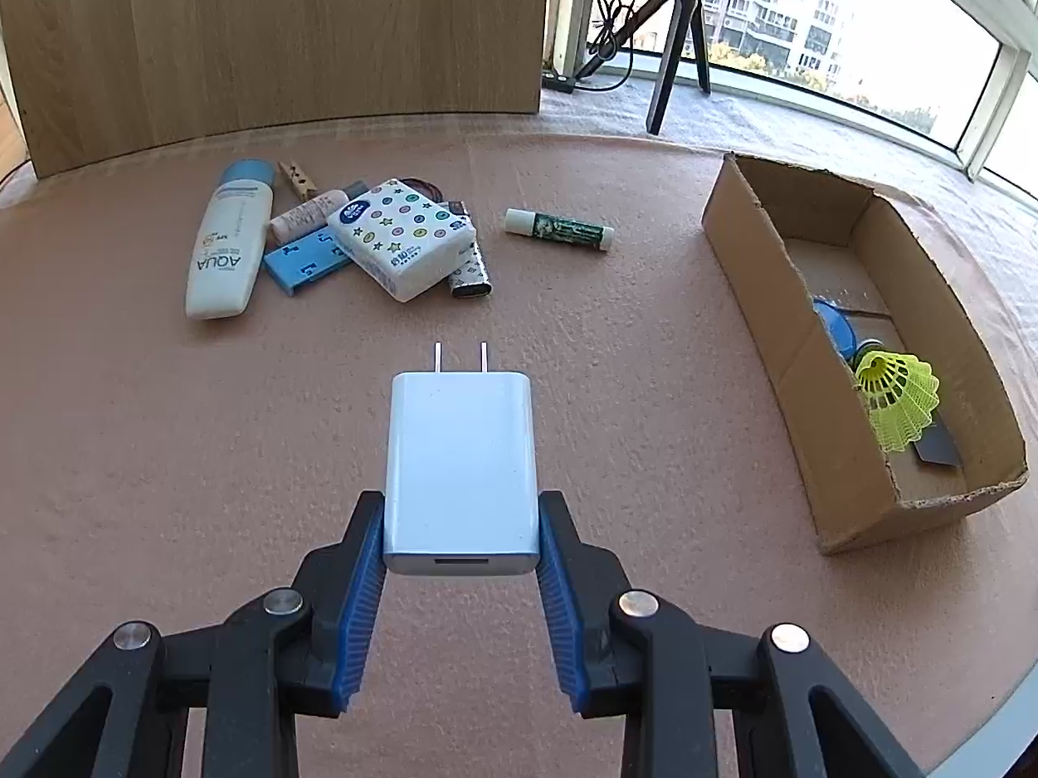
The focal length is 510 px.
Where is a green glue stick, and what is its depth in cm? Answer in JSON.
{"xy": [557, 230], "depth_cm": 31.1}
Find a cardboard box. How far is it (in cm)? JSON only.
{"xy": [788, 363], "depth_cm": 23.7}
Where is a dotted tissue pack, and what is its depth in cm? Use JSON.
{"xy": [402, 237], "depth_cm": 26.6}
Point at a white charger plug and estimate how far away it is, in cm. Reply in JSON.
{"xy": [458, 471], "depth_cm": 11.1}
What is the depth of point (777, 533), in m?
0.21
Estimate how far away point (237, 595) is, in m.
0.19
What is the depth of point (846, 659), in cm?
16.5
